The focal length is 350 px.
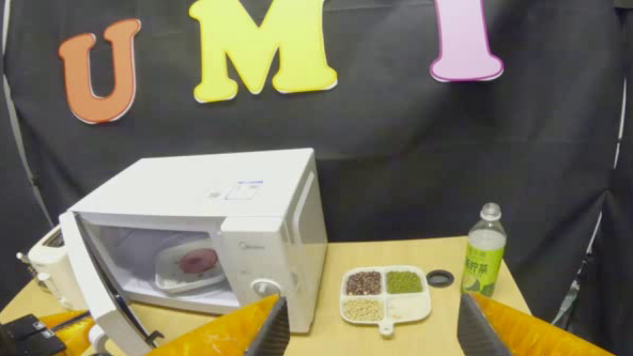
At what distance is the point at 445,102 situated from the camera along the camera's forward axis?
2.347 ft

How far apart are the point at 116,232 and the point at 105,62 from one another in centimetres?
54.9

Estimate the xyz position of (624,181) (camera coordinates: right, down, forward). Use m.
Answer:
(0.789, 0.017, 0.616)

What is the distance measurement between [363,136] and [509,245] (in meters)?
0.540

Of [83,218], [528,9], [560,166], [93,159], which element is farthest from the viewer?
[93,159]

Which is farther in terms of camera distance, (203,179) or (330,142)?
(330,142)

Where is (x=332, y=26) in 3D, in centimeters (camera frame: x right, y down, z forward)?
(2.6, -38.9, 70.7)

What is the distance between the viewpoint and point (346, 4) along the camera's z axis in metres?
0.681

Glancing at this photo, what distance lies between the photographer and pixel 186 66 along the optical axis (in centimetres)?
78.7

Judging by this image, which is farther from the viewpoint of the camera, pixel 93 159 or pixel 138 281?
pixel 93 159

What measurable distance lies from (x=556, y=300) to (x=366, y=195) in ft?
2.667

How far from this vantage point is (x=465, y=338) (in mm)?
121

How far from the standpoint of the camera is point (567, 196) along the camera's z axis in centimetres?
73.5

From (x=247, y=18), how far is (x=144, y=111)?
15.50 inches

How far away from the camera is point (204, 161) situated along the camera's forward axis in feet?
2.315

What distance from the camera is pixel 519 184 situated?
754 millimetres

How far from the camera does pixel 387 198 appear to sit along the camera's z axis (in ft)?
2.762
